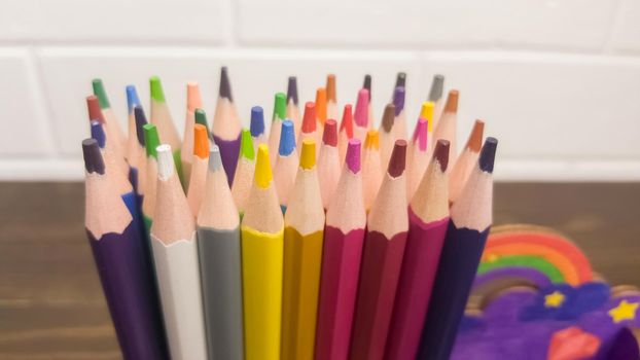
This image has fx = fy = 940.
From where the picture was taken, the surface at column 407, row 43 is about 25.5 cm away.
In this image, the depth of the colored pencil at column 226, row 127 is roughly 19.2 cm.
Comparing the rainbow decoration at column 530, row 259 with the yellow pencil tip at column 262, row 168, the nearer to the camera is the yellow pencil tip.
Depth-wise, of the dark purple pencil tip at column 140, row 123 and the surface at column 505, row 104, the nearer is the dark purple pencil tip at column 140, row 123.
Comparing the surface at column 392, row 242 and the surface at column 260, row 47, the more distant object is the surface at column 260, row 47.
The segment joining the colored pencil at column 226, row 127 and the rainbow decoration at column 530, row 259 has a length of 7.2 cm.
